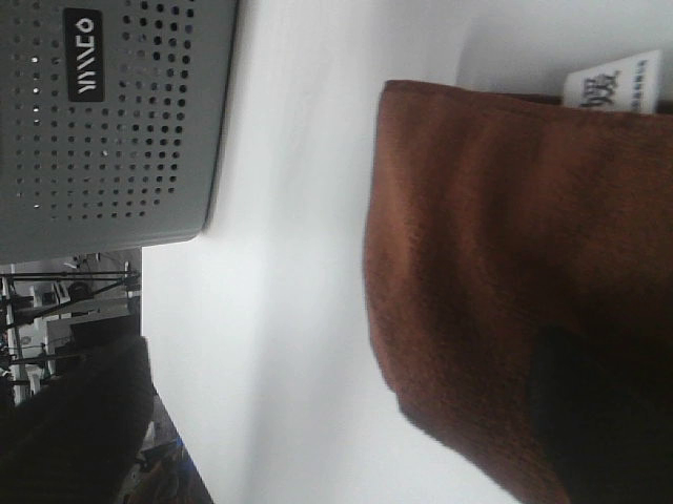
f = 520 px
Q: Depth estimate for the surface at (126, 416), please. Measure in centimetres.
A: It's 10.5 centimetres away.
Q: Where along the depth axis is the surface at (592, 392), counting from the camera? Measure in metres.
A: Close to 0.094 metres.
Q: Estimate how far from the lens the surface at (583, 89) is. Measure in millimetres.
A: Estimated at 164 millimetres.
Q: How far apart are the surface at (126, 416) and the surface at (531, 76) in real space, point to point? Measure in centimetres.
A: About 16.2 centimetres.
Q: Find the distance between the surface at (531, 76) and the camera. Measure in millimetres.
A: The surface at (531, 76) sits about 183 millimetres away.
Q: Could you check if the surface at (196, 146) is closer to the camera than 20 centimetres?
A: nope
